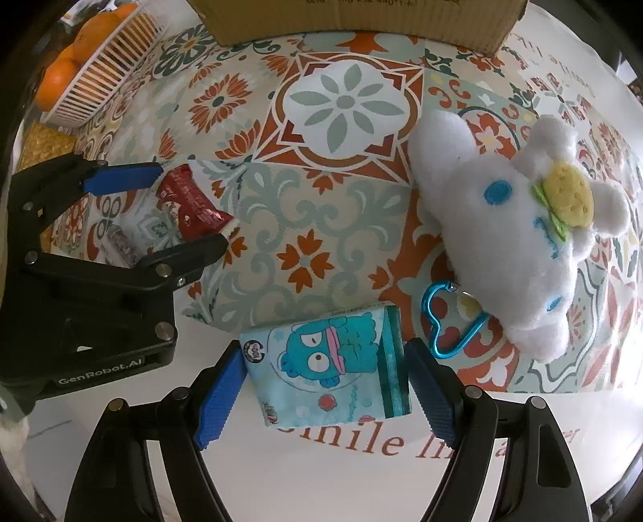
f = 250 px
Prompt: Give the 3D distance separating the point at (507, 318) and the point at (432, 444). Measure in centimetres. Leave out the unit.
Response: 9.6

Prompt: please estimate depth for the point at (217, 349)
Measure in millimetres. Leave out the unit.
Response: 135

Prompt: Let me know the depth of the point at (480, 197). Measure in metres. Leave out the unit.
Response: 0.075

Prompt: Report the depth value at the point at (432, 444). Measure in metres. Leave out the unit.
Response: 0.119

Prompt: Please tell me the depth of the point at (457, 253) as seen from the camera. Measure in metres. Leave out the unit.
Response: 0.091

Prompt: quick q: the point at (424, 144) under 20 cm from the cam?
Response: yes

